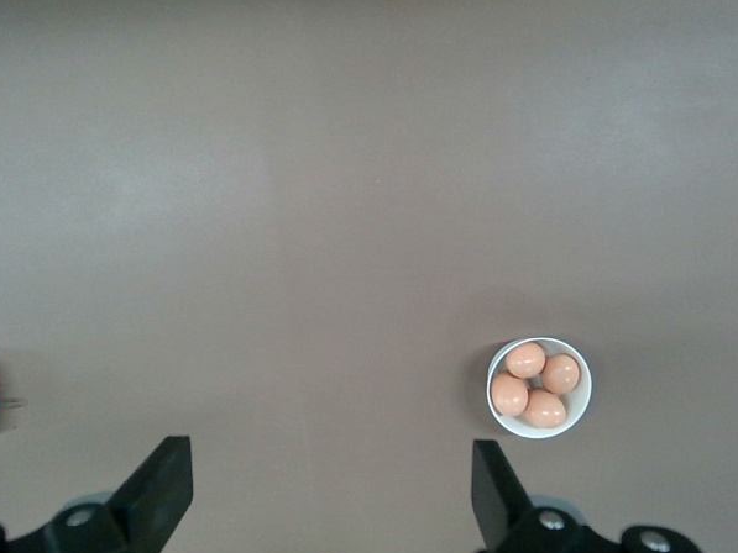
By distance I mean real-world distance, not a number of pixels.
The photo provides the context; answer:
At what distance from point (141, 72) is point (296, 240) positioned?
0.858 feet

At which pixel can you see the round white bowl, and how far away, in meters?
[580, 404], 0.539 meters

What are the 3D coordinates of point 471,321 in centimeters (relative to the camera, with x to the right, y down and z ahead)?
(12.3, 5.4, 57.4)

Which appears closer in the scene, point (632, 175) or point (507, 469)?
point (507, 469)

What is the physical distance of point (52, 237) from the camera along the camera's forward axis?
0.570m

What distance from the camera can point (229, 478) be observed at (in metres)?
0.602

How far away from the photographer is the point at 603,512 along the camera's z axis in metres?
0.598

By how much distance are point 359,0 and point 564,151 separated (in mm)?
289

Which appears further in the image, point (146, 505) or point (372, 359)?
point (372, 359)

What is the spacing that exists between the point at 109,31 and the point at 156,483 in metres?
0.587

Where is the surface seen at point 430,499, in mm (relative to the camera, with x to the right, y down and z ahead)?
(78, 281, 601)

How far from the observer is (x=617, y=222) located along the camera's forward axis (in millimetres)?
558

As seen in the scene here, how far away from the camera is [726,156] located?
547 millimetres

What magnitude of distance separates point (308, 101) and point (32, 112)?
12.75 inches

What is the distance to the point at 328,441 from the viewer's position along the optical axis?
1.950ft

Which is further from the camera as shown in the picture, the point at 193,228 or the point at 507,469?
the point at 193,228

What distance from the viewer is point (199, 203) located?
22.14 inches

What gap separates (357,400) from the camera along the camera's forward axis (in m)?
0.588
